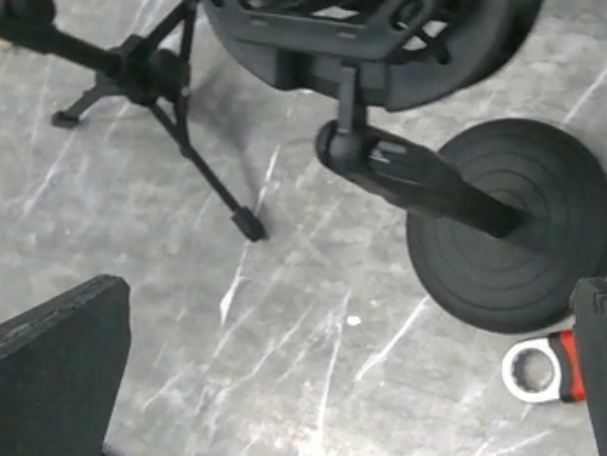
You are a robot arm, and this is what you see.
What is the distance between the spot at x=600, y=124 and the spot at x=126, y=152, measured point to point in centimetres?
31.6 cm
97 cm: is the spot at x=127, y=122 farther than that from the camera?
no
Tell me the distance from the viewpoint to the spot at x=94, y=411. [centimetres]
13.6 cm
